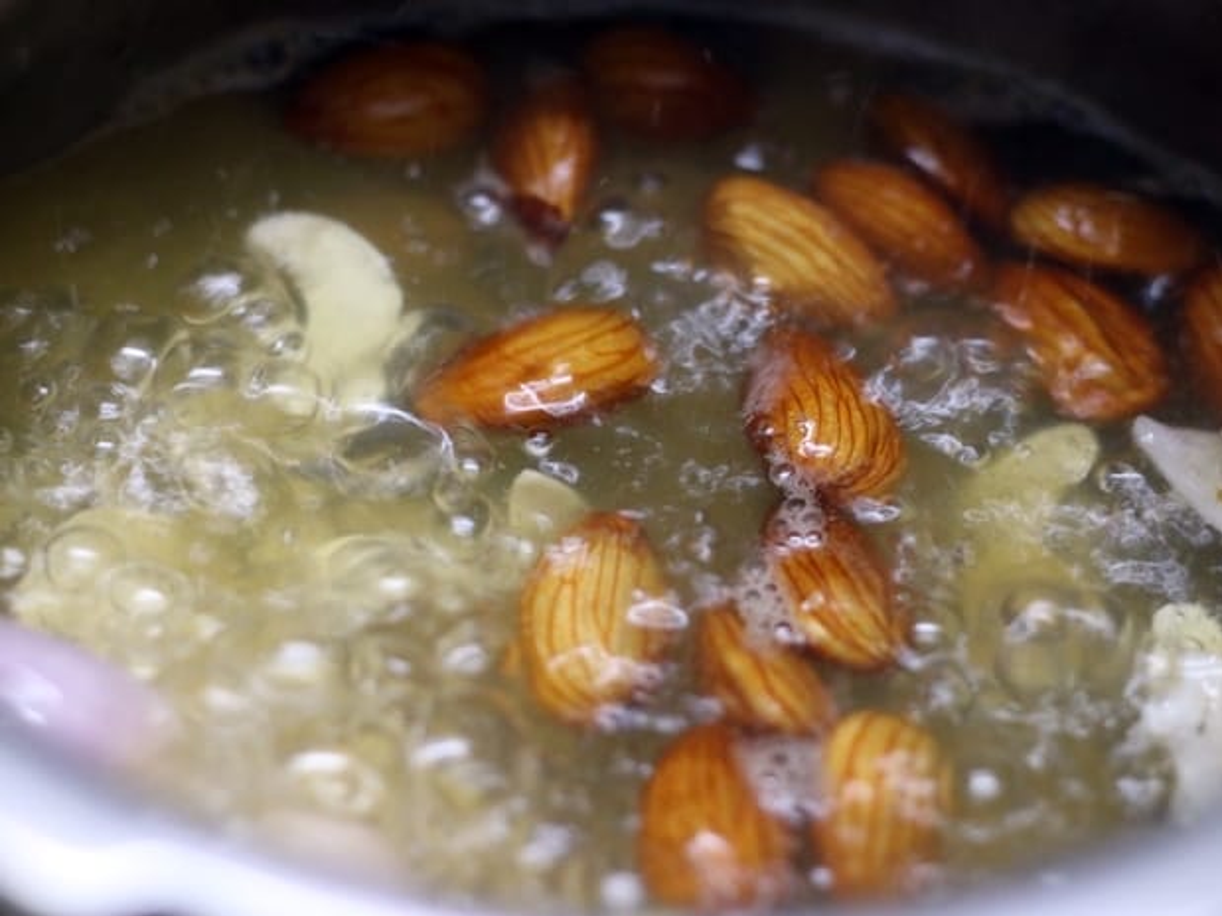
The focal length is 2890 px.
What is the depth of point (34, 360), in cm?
27.4
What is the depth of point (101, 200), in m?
0.289
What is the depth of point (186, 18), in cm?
29.7
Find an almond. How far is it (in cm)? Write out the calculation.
Pixel: (541, 372)
Endpoints: (413, 401), (652, 346)
Size in the image = √((652 − 413)² + (401 − 346)²) = 245 px
True size ≈ 2.3 cm
Depth = focal length × true size / size in the image = 2890 × 2.3 / 245 = 27.1 cm
